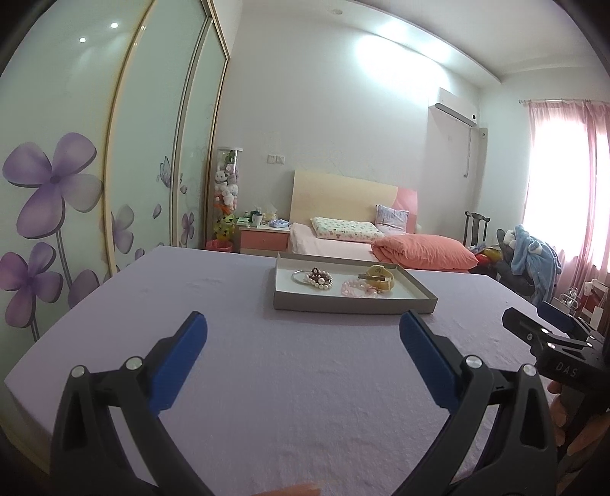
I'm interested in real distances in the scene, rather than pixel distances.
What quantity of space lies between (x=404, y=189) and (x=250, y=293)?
2.552m

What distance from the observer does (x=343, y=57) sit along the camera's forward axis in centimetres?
198.7

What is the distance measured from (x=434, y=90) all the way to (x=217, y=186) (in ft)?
9.416

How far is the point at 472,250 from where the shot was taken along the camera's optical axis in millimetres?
2179

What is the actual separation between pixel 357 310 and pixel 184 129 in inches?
63.11

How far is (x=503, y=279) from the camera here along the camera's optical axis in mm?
1625

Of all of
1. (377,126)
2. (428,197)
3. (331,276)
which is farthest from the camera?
(428,197)

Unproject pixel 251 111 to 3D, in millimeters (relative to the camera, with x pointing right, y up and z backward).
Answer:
(-545, 1418, -2079)

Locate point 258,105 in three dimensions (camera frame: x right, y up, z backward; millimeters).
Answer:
(-476, 1491, -2067)

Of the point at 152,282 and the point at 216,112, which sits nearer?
the point at 152,282

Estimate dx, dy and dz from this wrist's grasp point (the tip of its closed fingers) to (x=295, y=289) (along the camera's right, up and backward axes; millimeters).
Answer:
(-17, -45, -333)

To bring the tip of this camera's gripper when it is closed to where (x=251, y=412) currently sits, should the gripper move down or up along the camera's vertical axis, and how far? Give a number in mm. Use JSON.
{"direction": "down", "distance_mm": 128}

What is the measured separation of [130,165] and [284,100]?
1.821m

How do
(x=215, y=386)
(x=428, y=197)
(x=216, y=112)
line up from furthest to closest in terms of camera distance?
(x=428, y=197) > (x=216, y=112) > (x=215, y=386)

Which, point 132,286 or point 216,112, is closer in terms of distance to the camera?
point 132,286

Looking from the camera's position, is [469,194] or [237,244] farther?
[469,194]

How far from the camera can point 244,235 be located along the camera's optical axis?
2096mm

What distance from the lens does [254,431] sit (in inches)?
6.53

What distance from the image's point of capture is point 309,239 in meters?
1.957

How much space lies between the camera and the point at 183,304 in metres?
0.347

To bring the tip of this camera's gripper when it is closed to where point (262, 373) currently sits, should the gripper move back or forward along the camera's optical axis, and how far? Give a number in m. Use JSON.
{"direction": "forward", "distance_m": 0.112}

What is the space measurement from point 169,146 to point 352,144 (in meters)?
1.835

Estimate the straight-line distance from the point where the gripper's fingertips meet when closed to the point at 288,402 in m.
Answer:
0.148

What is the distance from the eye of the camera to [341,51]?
196.1 cm

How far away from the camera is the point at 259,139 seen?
2.182 metres

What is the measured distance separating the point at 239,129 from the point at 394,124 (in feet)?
5.721

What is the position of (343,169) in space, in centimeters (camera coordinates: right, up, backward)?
(42.3, 85.5, -238.9)
